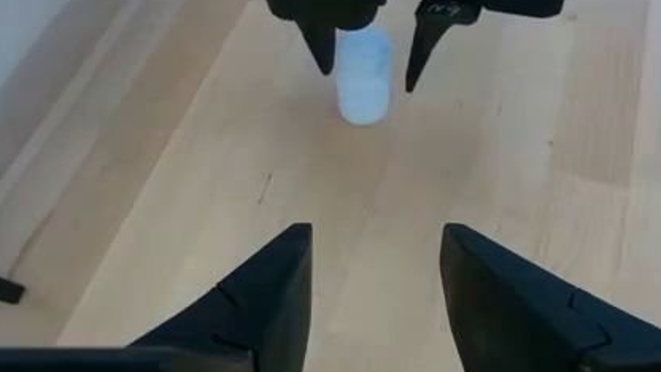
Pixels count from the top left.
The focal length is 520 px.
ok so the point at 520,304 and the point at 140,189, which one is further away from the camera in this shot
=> point at 140,189
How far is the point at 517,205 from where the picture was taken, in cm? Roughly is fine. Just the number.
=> 31
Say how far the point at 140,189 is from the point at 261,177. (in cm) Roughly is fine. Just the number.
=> 8
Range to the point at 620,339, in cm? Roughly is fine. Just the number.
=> 6
